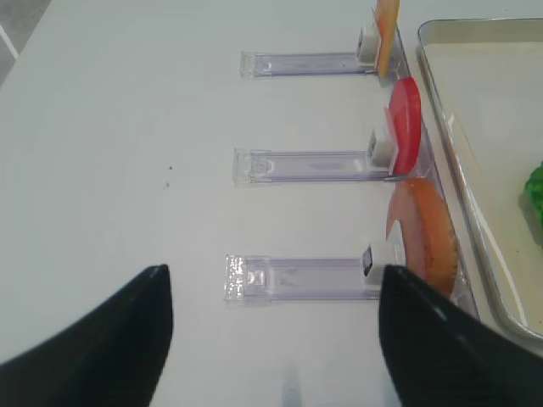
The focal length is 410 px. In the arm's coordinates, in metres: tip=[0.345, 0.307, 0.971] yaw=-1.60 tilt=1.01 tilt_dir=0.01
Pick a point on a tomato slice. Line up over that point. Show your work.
Tomato slice: at (405, 127)
Going straight down, the gripper lands at: (292, 393)
Gap right in the picture ~ 0.094 m
Gap up in the picture ~ 0.171 m
Picture right, in the arm's axes = (cos(yaw), sin(yaw)) = (cos(-1.60), sin(-1.60)) = (-0.029, -1.000)
Picture up, in the arm's axes = (-sin(yaw), cos(yaw)) = (1.000, -0.029)
Move = gap right * picture right + gap up * picture up = 0.094 * (-0.029, -1.000) + 0.171 * (1.000, -0.029) = (0.168, -0.099) m
Goal = tip + move = (0.345, 0.307) + (0.168, -0.099) = (0.513, 0.208) m
Length of the move = sqrt(0.168**2 + (-0.099)**2) = 0.195 m
Lined up before moving (within 0.02 m)? 0.195 >= 0.02, so no
